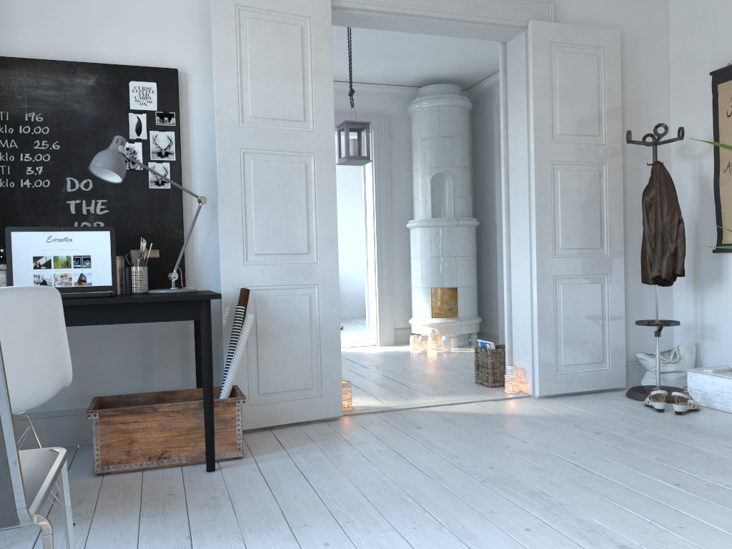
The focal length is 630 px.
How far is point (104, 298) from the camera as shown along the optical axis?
8.26 feet

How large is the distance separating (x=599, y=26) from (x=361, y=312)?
7.40 m

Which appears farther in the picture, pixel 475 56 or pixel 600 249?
pixel 475 56

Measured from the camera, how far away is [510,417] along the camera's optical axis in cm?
353

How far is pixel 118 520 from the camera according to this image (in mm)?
2191

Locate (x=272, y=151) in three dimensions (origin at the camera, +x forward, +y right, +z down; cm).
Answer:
(336, -50, -71)

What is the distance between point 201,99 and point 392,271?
388 centimetres

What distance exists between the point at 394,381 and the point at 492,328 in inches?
98.7

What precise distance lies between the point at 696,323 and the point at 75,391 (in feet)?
12.5

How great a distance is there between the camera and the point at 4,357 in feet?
6.44

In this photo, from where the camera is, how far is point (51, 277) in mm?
2811

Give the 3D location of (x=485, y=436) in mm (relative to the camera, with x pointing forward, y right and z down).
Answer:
(3144, 594, 745)

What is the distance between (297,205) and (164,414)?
1.30 meters

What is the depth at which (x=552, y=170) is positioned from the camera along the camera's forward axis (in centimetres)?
396

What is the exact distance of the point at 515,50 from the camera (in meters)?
4.10

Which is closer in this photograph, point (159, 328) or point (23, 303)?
point (23, 303)

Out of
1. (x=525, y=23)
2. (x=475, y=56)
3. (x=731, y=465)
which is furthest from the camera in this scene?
(x=475, y=56)

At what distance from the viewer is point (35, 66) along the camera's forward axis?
307cm

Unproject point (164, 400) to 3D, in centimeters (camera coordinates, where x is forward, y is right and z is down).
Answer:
(305, -97, 55)

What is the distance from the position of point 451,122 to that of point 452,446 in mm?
4321

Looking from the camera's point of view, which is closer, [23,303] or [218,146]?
[23,303]

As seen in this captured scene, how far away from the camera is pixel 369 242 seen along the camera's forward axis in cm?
700

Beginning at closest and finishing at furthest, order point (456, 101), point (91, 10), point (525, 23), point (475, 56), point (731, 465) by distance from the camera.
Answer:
point (731, 465) < point (91, 10) < point (525, 23) < point (475, 56) < point (456, 101)
